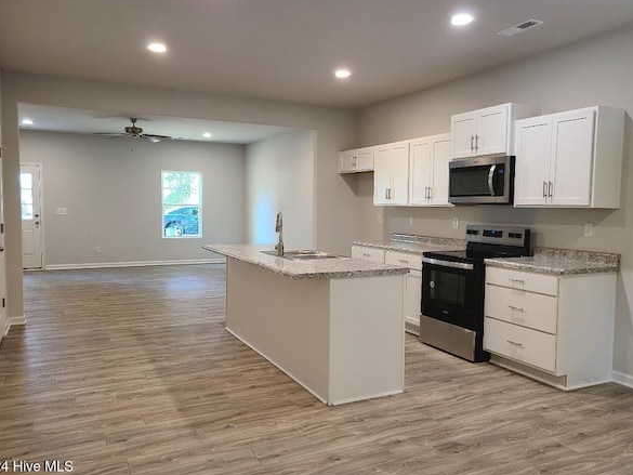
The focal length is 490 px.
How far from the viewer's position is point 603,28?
3.70 meters

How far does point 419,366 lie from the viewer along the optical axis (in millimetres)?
4042

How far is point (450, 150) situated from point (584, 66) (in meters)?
1.30

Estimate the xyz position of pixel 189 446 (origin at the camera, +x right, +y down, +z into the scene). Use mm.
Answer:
(-677, 1115, 2633)

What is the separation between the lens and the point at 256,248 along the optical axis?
4620mm

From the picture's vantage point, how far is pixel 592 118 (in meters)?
3.52

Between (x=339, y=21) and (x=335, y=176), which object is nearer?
(x=339, y=21)

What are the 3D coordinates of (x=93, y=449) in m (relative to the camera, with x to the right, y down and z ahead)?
(-1.17, 1.11, 2.57)

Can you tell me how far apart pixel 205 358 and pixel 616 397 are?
310 centimetres

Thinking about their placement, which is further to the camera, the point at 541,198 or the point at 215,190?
the point at 215,190

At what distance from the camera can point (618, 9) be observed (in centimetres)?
333

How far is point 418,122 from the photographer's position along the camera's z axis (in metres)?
5.82

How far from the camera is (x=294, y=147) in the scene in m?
7.91

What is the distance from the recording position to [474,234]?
4.89 m

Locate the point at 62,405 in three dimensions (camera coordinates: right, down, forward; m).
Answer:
(-1.63, 1.07, 3.14)

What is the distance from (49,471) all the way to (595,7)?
424 cm

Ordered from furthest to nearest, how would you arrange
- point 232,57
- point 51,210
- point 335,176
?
point 51,210 > point 335,176 > point 232,57

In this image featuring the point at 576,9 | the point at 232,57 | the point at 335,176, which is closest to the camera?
the point at 576,9

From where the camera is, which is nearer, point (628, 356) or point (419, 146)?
point (628, 356)

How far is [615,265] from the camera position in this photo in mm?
3713

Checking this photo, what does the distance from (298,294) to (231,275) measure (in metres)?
1.66

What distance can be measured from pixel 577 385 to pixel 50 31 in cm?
485

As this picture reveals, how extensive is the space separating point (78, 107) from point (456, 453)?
5.09m
